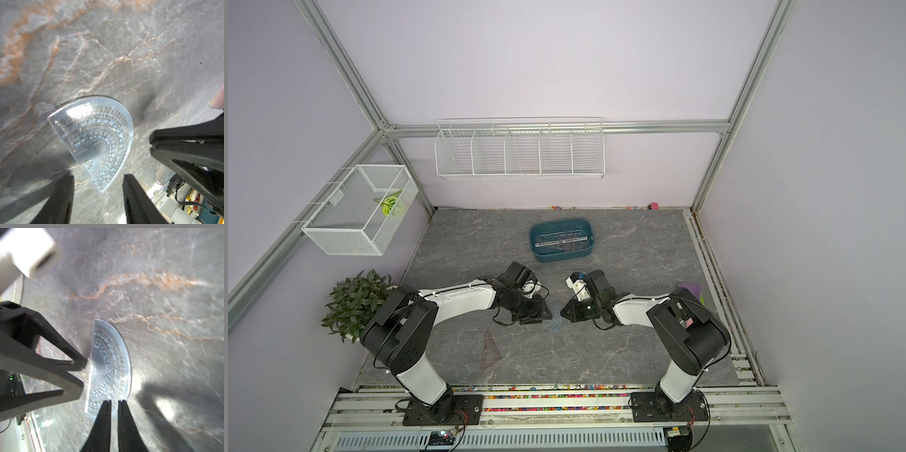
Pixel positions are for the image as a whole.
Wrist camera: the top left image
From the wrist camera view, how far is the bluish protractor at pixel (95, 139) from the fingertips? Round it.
Around 3 cm, I'd say.
